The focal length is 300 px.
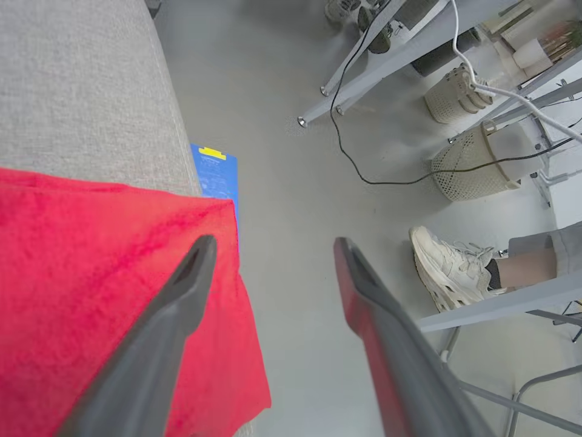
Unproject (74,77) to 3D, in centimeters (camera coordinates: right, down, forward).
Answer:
(-14.0, -9.1, 17.6)

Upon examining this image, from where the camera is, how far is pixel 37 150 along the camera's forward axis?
0.15 m

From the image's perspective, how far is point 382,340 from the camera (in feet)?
0.24

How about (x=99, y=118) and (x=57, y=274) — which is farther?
(x=99, y=118)

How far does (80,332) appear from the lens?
0.468 feet

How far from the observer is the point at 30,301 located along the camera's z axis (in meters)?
0.13

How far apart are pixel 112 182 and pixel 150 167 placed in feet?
0.10

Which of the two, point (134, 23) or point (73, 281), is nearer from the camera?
point (73, 281)

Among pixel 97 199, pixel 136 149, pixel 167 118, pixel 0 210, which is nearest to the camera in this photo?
pixel 0 210

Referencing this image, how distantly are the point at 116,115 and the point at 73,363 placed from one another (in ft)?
0.52

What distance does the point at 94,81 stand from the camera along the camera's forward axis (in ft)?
0.62

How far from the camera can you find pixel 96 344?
14.6 cm

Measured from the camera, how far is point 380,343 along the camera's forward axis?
0.239ft

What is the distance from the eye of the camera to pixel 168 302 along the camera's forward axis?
74mm

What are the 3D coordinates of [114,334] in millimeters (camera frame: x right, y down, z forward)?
(-95, 63, 151)

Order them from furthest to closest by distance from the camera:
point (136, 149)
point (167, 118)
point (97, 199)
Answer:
point (167, 118)
point (136, 149)
point (97, 199)

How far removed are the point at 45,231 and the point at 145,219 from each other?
54 mm

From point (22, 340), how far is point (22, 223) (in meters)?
0.06

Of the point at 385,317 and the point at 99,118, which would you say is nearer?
the point at 385,317

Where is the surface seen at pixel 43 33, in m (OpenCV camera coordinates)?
(-0.157, -0.118, 0.168)

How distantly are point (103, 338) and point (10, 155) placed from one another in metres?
0.11

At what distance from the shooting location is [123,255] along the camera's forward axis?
0.551ft

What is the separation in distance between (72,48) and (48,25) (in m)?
0.02
